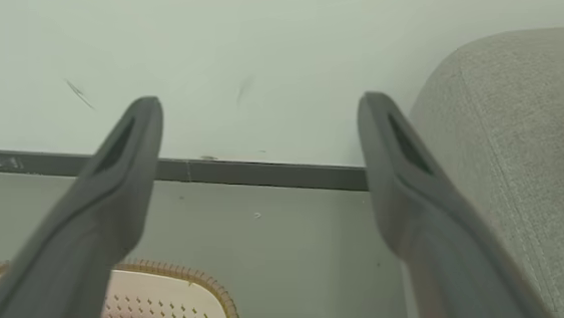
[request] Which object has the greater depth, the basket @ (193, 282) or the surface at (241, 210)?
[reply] the surface at (241, 210)
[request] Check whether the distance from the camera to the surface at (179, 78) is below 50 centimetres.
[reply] no
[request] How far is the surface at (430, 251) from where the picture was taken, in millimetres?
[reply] 77 millimetres
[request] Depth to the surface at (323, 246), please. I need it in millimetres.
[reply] 710 millimetres
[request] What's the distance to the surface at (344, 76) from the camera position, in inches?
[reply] 25.3 inches
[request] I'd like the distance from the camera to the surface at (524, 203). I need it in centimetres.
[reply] 31.4 centimetres
